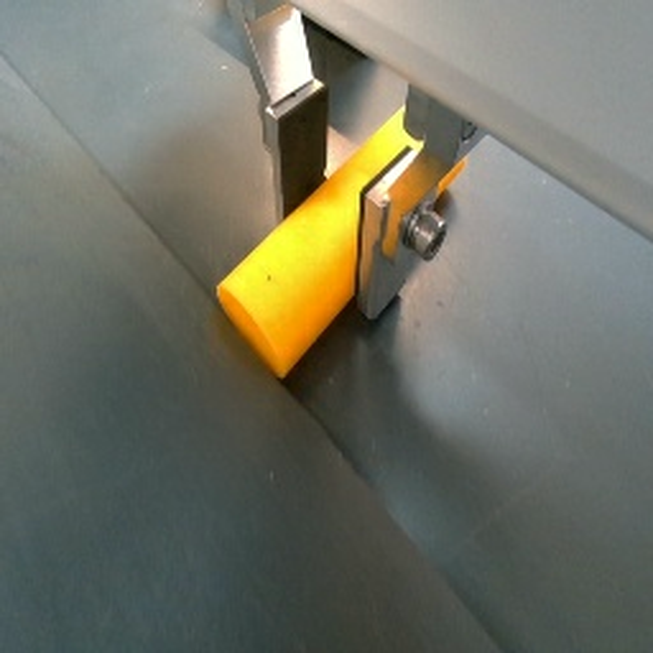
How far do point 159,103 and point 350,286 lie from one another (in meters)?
0.136

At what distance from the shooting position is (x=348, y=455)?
0.123 m

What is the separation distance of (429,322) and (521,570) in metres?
0.063

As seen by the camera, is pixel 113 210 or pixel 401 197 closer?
pixel 401 197

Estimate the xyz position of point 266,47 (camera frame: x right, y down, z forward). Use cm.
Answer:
(-1.8, -7.0, 13.2)

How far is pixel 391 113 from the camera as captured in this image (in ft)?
0.631

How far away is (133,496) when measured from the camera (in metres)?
0.070

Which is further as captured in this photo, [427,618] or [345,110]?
[345,110]

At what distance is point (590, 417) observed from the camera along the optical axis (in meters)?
0.124

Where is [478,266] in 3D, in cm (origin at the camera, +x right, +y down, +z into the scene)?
(6.1, -1.7, 15.1)

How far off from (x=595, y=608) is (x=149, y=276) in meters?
0.144

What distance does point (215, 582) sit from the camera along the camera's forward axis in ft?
0.218

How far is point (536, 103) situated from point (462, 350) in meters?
0.083

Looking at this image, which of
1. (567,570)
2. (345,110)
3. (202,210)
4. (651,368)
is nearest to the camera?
(567,570)

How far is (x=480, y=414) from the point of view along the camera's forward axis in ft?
0.414

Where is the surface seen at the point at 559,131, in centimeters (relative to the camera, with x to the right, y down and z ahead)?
(3.7, -2.3, 6.1)

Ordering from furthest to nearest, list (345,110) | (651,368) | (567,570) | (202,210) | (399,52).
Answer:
(345,110) > (202,210) > (651,368) > (567,570) > (399,52)

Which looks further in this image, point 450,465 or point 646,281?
point 646,281

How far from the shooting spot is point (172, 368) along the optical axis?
0.100 meters

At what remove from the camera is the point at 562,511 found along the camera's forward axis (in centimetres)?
11.2

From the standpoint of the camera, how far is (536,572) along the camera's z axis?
10.6cm

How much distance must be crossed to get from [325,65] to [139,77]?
10.3cm

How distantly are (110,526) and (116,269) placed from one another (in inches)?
2.85
